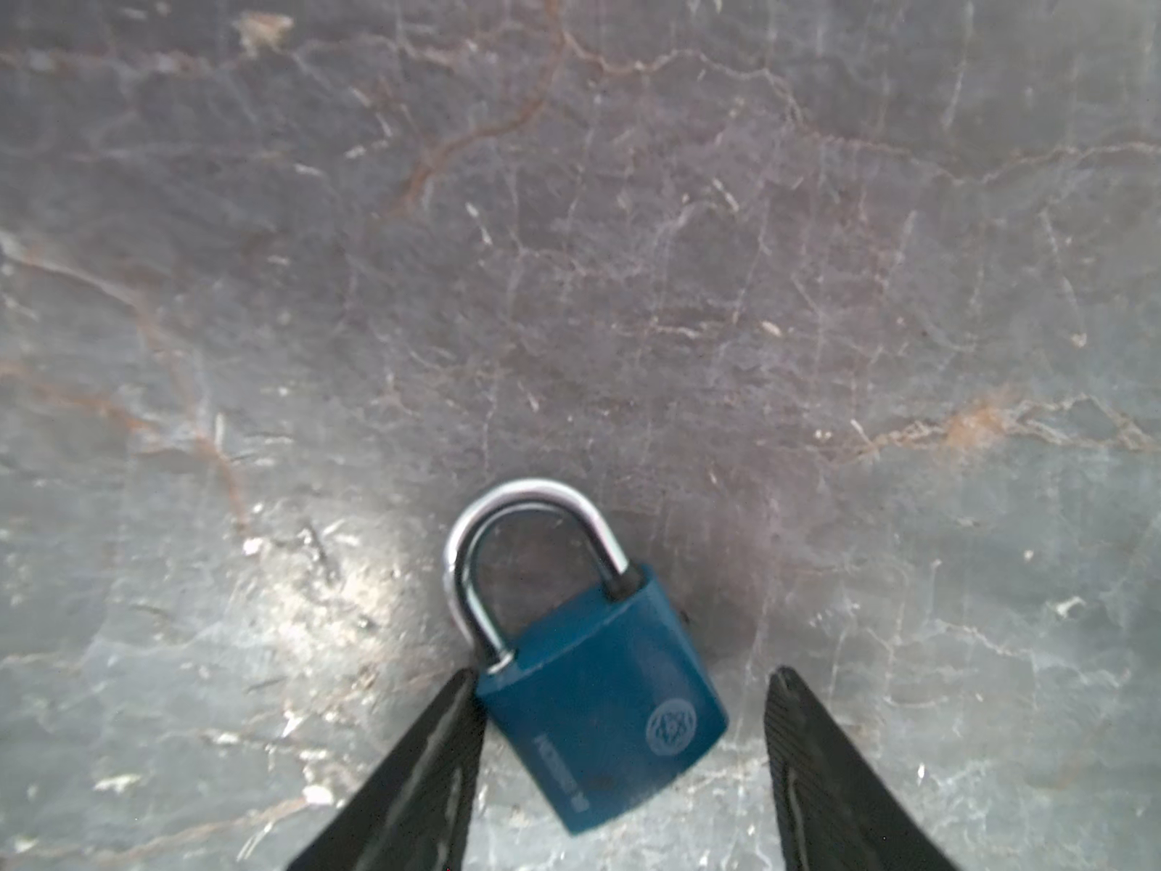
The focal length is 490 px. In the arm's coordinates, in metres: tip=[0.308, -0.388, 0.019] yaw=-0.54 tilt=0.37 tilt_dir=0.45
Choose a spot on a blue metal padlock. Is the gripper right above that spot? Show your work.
Blue metal padlock: at (600, 700)
Going straight down, the gripper lands at: (617, 702)
Gap right in the image ≈ -0.004 m
Gap up in the image ≈ 0.005 m
Image right, in the arm's axes = (cos(yaw), sin(yaw)) = (cos(-0.54), sin(-0.54)) = (0.858, -0.514)
Image up, in the arm's axes = (-sin(yaw), cos(yaw)) = (0.514, 0.858)
Move = gap right · image right + gap up · image up = -0.004 · (0.858, -0.514) + 0.005 · (0.514, 0.858) = (-0.001, 0.006) m
Target = tip + move = (0.308, -0.388) + (-0.001, 0.006) = (0.307, -0.382) m
Length of the move = √((-0.001)² + 0.006²) = 0.006 m
Lined up (within 0.02 m)? 0.006 < 0.02, so yes
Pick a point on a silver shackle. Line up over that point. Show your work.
Silver shackle: at (527, 494)
Going straight down, the gripper lands at: (617, 702)
Gap right in the image ≈ -0.015 m
Gap up in the image ≈ 0.037 m
Image right, in the arm's axes = (cos(yaw), sin(yaw)) = (cos(-0.54), sin(-0.54)) = (0.858, -0.514)
Image up, in the arm's axes = (-sin(yaw), cos(yaw)) = (0.514, 0.858)
Move = gap right · image right + gap up · image up = -0.015 · (0.858, -0.514) + 0.037 · (0.514, 0.858) = (0.006, 0.039) m
Target = tip + move = (0.308, -0.388) + (0.006, 0.039) = (0.314, -0.349) m
Length of the move = √(0.006² + 0.039²) = 0.039 m
Lined up to begin with (within 0.02 m)? 0.039 ≥ 0.02, so no
